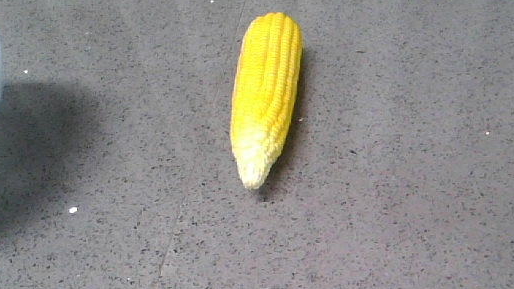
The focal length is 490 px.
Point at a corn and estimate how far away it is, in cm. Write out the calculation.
Position in the image: (264, 92)
Opposite edges: (233, 95), (293, 106)
Span in the image = sqrt((293 - 233)^2 + (106 - 95)^2) = 61 px
Physical span ≈ 4.6 cm
Distance from the camera = focal length * physical span / span in the image = 490 * 4.6 / 61 = 37.0 cm
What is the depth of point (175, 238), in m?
0.341
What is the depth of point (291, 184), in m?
0.365
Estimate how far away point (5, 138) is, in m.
0.411
